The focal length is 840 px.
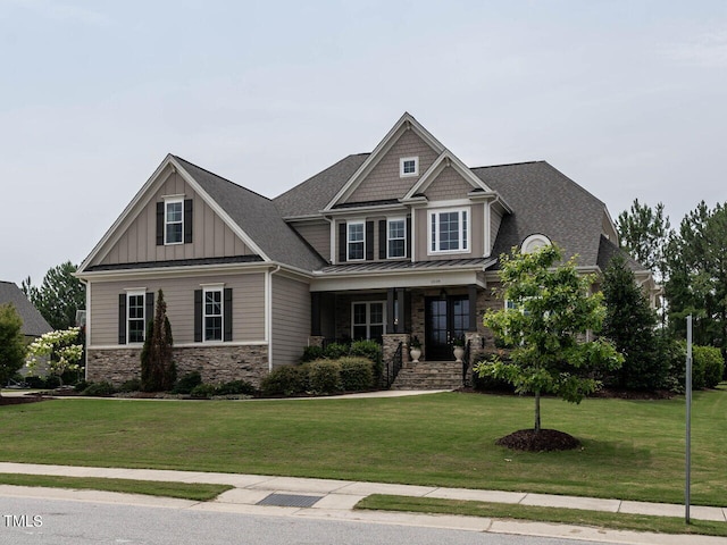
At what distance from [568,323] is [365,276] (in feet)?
48.0

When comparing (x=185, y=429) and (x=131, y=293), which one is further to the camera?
(x=131, y=293)

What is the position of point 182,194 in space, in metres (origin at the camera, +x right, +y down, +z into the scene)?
(-6.33, -2.72, 29.45)

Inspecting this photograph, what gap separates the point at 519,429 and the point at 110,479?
827 centimetres

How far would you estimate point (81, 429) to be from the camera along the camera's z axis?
62.0 feet

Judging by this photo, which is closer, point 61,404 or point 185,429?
point 185,429

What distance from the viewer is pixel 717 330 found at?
46.6m

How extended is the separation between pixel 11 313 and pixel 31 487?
608 inches

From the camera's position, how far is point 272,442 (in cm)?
1636

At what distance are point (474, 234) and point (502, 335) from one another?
46.5 feet

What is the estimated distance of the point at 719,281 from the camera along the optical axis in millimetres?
47625

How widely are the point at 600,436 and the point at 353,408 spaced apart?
6.74m

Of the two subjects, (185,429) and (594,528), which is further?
(185,429)

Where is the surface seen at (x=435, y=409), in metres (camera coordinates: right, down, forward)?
(1.80, 3.41, 21.02)

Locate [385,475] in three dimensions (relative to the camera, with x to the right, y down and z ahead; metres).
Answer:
(0.35, 3.20, 13.30)

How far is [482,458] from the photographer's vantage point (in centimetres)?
1457

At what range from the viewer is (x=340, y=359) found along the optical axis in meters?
27.2

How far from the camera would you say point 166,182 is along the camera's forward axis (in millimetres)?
29781

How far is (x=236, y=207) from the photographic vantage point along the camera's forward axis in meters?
30.4

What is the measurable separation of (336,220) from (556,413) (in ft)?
48.1

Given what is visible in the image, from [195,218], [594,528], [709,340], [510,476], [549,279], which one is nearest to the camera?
[594,528]

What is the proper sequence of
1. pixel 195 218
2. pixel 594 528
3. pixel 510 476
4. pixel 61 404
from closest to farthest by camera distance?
pixel 594 528, pixel 510 476, pixel 61 404, pixel 195 218

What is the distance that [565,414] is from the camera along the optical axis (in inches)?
790
